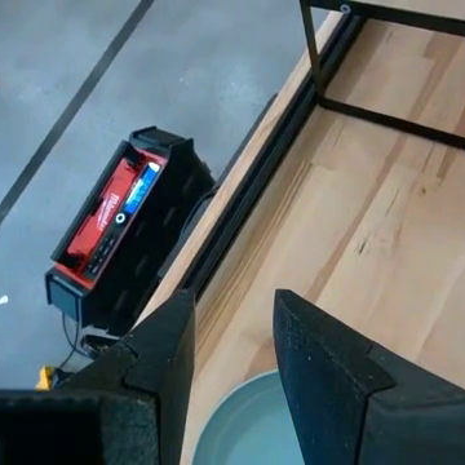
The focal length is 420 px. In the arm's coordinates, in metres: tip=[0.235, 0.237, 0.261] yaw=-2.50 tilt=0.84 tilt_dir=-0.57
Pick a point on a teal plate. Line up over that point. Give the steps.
Teal plate: pixel (248, 434)
Going straight down, the gripper lands at: (336, 384)
Error right in the picture ≈ -0.077 m
Error up in the picture ≈ -0.038 m
Picture right, in the arm's axes = (cos(yaw), sin(yaw)) = (cos(-2.50), sin(-2.50)) = (-0.801, -0.598)
Picture up, in the arm's axes = (-sin(yaw), cos(yaw)) = (0.598, -0.801)
Move = error right · picture right + error up · picture up = -0.077 · (-0.801, -0.598) + (-0.038) · (0.598, -0.801) = (0.039, 0.076) m
Goal = tip + move = (0.235, 0.237) + (0.039, 0.076) = (0.274, 0.313) m
Length of the move = √(0.039² + 0.076²) = 0.085 m
Lined up to begin with (within 0.02 m)? 0.085 ≥ 0.02, so no
